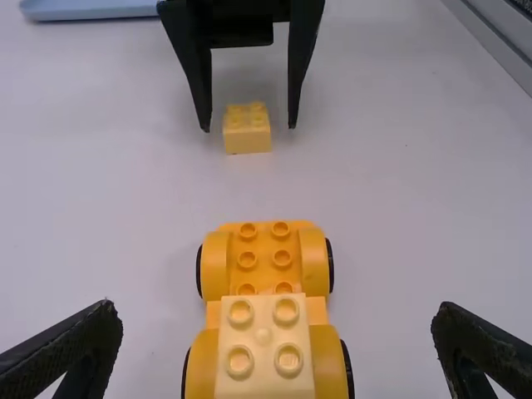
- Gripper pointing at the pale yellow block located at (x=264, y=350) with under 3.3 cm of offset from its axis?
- Yes.
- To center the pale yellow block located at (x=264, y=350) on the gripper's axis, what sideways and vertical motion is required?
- 0.003 m to the left, 0.020 m down.
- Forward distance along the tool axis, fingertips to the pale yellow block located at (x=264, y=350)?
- 0.006 m.
